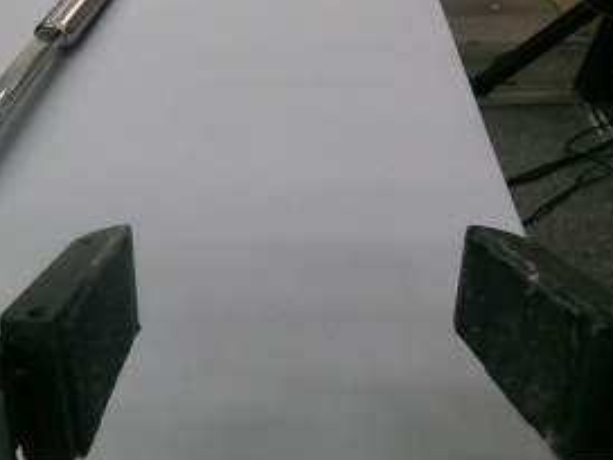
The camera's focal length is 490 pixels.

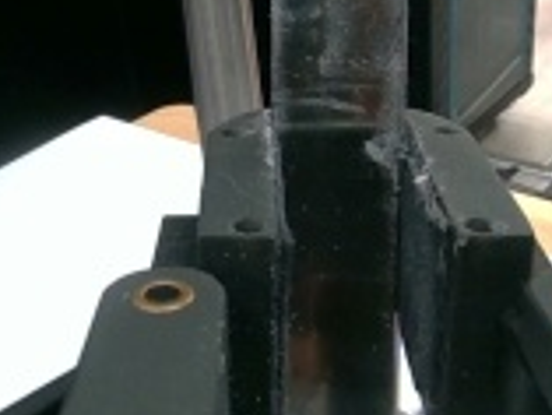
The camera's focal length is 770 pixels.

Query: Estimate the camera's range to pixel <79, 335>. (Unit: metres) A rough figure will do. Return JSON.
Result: {"estimate_m": 0.41}
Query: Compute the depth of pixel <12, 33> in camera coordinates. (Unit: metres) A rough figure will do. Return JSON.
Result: {"estimate_m": 1.23}
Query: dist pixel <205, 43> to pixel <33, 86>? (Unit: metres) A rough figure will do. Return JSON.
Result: {"estimate_m": 1.18}
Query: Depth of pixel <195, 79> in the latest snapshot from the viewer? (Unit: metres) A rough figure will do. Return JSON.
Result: {"estimate_m": 0.20}
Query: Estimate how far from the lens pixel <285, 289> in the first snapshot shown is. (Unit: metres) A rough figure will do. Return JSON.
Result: {"estimate_m": 0.15}
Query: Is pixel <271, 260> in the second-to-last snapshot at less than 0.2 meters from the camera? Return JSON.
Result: {"estimate": true}
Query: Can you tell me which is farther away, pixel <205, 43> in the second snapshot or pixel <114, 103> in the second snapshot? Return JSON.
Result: {"estimate": "pixel <114, 103> in the second snapshot"}
